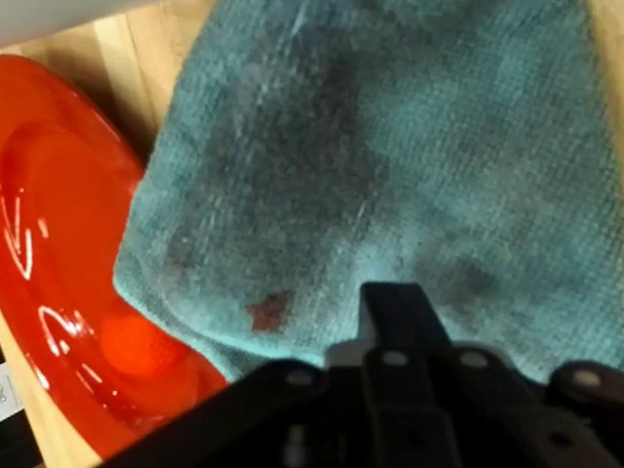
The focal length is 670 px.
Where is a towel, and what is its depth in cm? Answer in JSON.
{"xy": [383, 147], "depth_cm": 16.7}
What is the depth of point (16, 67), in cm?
31.3
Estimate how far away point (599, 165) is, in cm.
15.3
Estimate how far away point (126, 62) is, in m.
0.29
